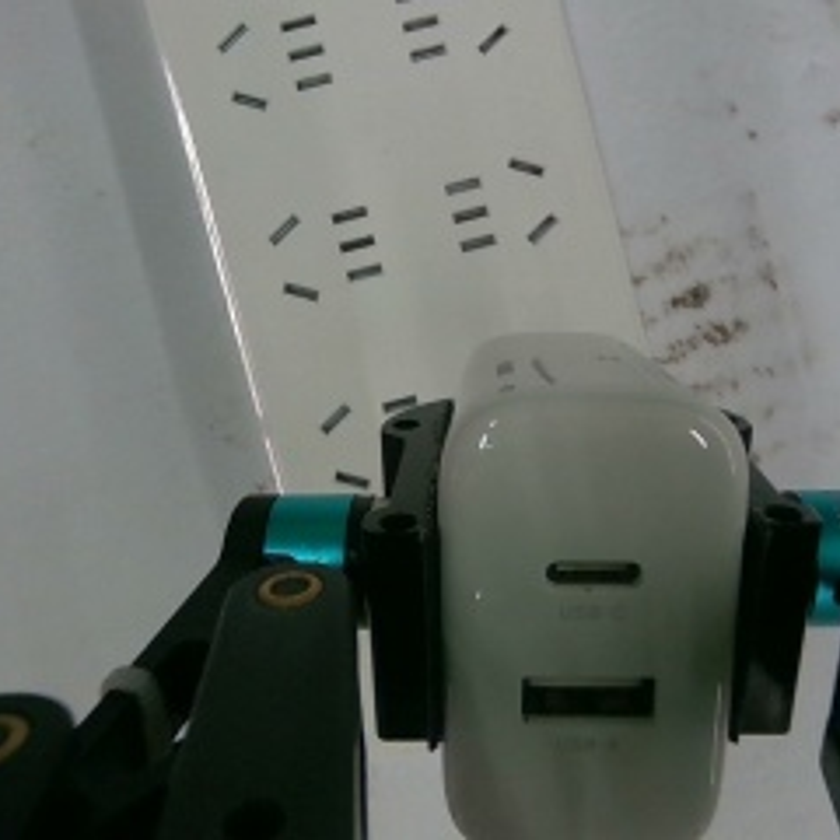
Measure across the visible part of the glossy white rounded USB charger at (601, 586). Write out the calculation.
Real size ≈ 3.0 cm
Edge pixels: (442, 586), (740, 586)
Size in pixels = 740 − 442 = 298 px
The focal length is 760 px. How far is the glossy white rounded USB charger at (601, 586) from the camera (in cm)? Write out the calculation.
Depth = focal length × real size ÷ size in pixels = 760 × 3.0 ÷ 298 = 7.7 cm
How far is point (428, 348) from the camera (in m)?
0.164
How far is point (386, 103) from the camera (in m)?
0.162
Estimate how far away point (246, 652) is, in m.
0.063
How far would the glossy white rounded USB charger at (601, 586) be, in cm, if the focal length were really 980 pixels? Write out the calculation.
Depth = focal length × real size ÷ size in pixels = 980 × 3.0 ÷ 298 = 9.9 cm
